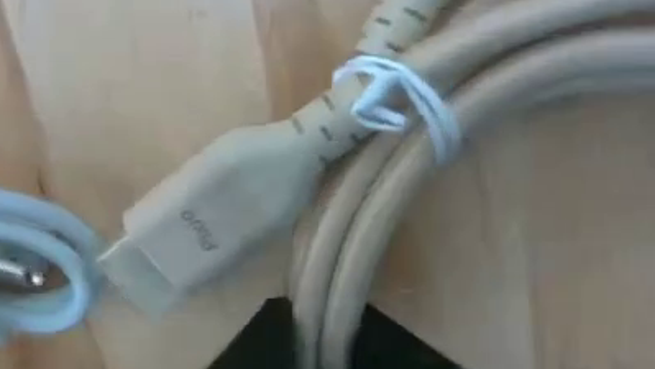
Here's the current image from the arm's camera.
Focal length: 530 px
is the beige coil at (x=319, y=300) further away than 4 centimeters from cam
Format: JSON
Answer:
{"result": true}
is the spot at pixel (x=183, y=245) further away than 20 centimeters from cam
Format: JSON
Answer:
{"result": false}
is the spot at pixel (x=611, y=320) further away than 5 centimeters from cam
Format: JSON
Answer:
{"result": true}
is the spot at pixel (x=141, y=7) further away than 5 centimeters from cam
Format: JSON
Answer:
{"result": true}
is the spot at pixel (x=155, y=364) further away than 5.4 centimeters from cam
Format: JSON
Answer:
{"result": true}
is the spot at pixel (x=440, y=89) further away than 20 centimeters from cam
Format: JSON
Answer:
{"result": false}
